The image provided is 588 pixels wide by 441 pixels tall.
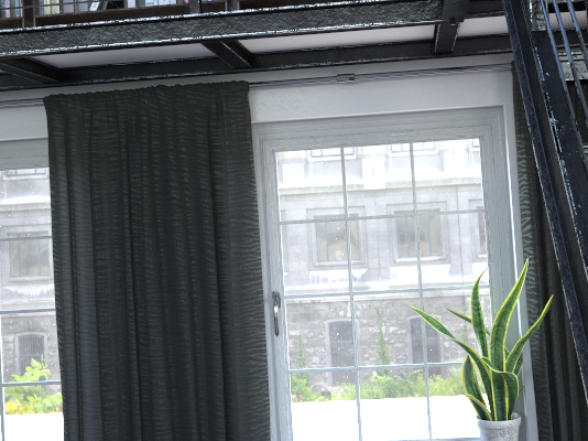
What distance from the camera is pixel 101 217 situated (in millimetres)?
4386

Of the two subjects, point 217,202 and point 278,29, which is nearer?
point 278,29

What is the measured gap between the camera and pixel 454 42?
3.94 metres

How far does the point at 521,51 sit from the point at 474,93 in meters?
2.35

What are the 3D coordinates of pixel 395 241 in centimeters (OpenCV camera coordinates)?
(47, 10, 449)

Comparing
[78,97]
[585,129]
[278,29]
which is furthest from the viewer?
[78,97]

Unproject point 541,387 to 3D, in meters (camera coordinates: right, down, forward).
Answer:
(1.05, 0.71, 4.19)

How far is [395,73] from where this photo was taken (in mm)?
4248

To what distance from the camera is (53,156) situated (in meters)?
4.44

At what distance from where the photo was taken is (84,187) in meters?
4.41

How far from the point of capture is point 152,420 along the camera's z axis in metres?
4.37

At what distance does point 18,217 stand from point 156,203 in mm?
774

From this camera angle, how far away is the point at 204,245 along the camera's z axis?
14.1 ft

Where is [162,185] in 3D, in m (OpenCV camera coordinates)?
(-0.59, -0.16, 4.38)

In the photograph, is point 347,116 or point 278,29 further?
point 347,116

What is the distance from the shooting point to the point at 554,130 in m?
1.52

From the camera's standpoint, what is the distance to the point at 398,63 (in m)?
4.33

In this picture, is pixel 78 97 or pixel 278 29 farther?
pixel 78 97

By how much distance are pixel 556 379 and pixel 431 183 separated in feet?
3.34

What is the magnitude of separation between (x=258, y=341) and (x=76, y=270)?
0.87m

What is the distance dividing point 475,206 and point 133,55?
65.8 inches

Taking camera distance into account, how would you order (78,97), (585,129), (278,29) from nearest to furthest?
(278,29)
(585,129)
(78,97)

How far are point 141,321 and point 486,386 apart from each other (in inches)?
60.8
